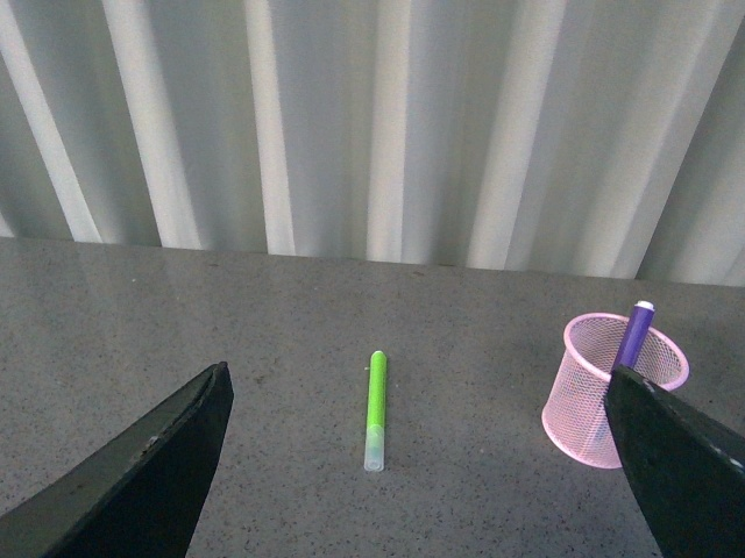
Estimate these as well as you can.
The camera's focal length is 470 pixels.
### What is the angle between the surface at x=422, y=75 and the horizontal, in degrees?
87

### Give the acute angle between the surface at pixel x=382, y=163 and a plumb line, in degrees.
3

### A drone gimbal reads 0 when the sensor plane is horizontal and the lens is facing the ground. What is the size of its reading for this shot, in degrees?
59

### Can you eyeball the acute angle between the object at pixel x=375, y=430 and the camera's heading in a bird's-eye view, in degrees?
1

